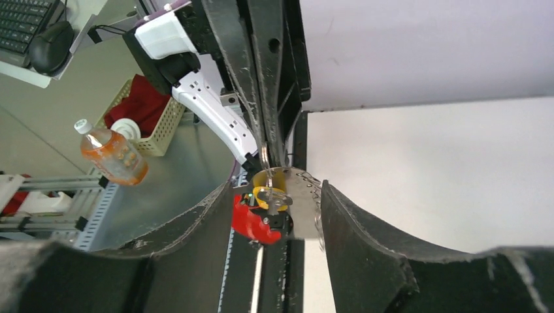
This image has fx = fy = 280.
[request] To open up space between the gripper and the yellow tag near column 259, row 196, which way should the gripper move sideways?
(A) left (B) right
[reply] (B) right
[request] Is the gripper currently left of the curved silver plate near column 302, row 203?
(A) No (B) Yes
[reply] (B) Yes
